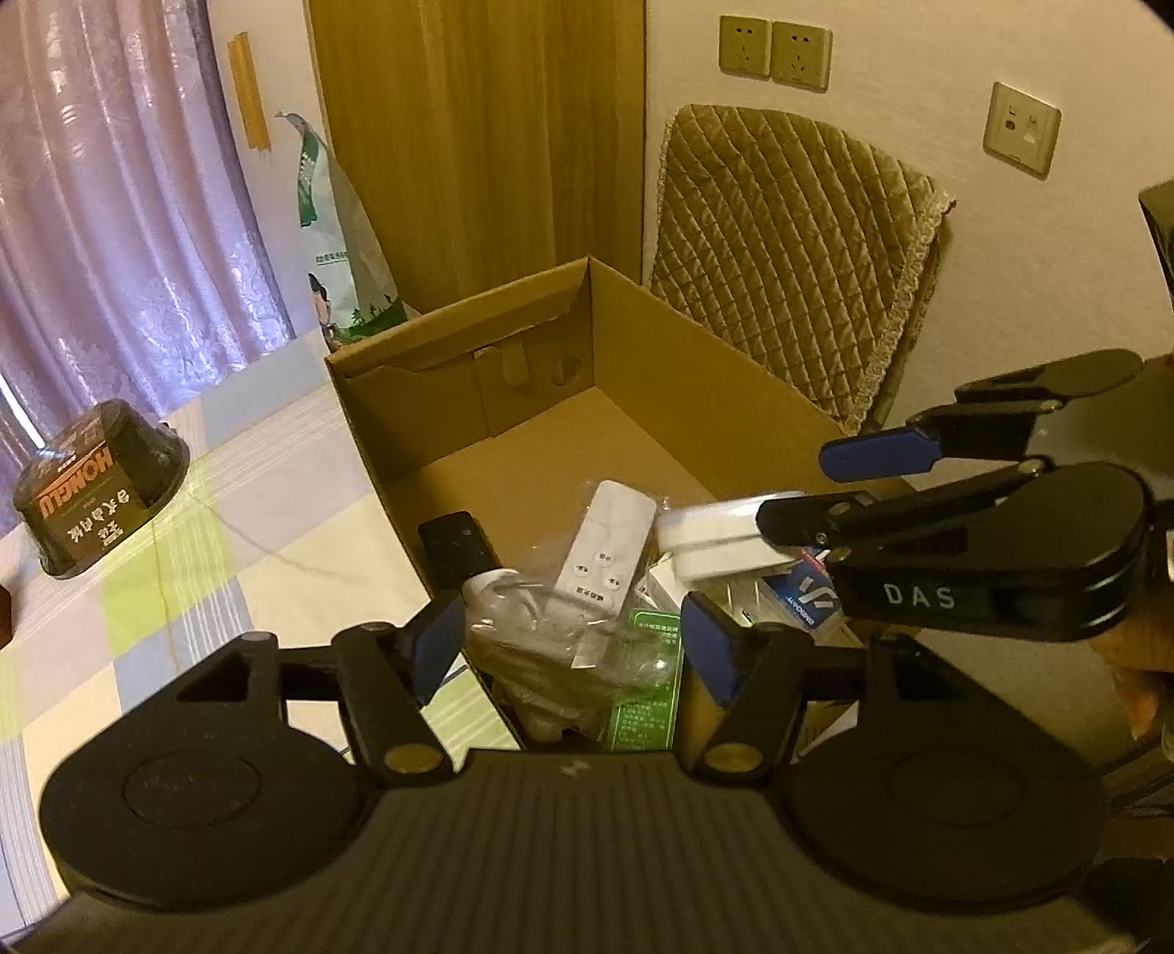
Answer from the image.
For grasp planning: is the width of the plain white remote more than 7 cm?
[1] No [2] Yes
[1] No
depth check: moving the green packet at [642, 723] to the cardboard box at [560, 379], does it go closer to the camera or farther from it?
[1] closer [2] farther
[2] farther
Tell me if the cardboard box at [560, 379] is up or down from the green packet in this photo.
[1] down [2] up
[2] up
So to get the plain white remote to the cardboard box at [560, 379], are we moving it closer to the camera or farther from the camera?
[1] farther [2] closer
[1] farther
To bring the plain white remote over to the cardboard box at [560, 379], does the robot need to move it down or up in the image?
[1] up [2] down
[1] up
